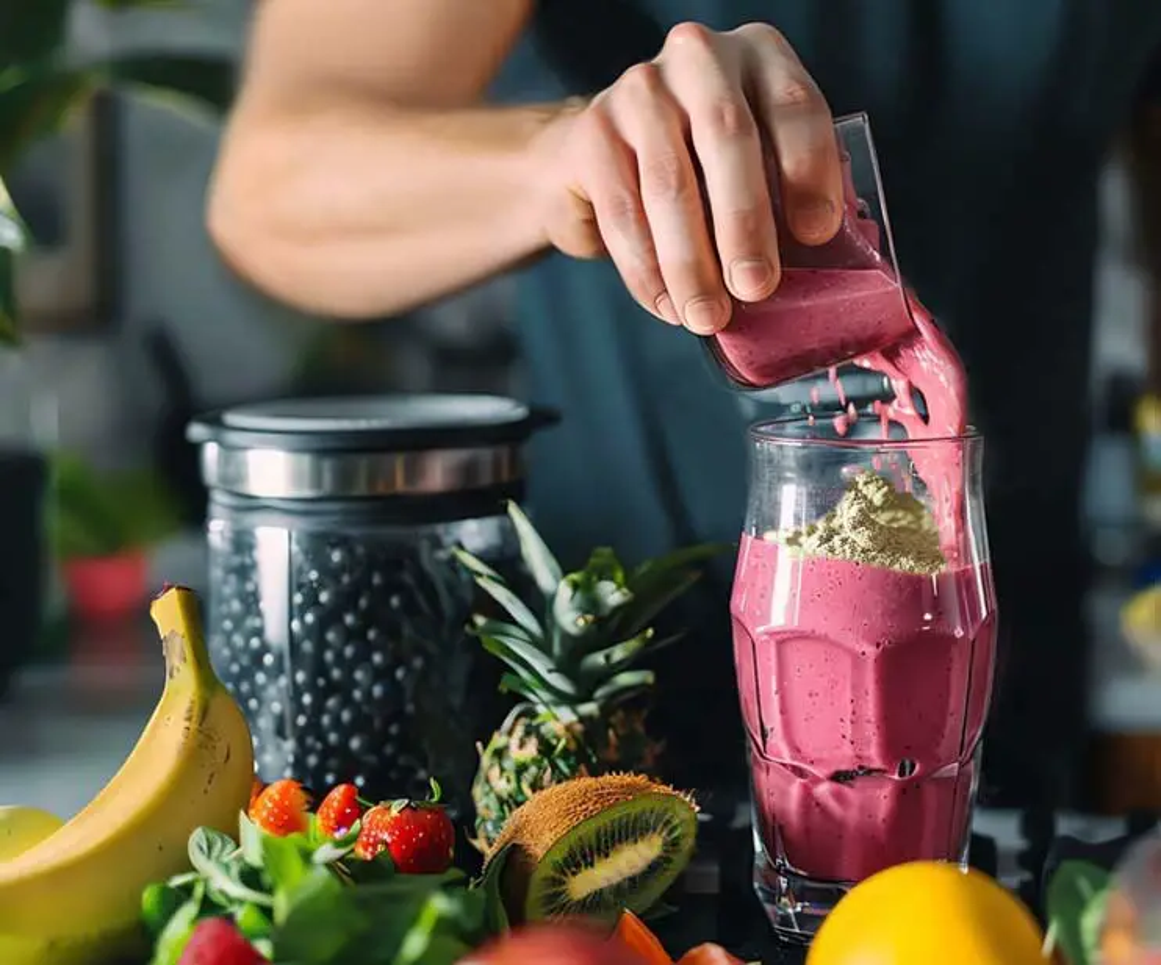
Input: what depth is pixel (1094, 111) at
(Unit: cm) Just the number.
Output: 91.7
Input: Depth to the blender jar located at (360, 581), please. (Unit: cm) Just the number.
Output: 75.6
Input: What is the distance between the camera and the black blender lid (cm)? Just the number.
Output: 77.1
Input: Does the camera see the tall drinking glass from a shorter distance than pixel (961, 302)? Answer yes or no.
Output: yes
Input: Could you estimate how much farther pixel (207, 100) is from the camera than the pineapple located at (570, 668) (cm)? Just the number.
Output: 29.7
Input: Range to pixel (14, 829) (cm)? Just the number.
Output: 66.5
Input: What is the direct line distance between the blender jar located at (360, 581) and pixel (14, 829) (cm)? Just the number.
Output: 15.2
Input: Give an estimate of the distance between the pineapple located at (570, 668) and the tall drinking glass located at (858, 657). (Unit: cm) Just the number.
Output: 11.5
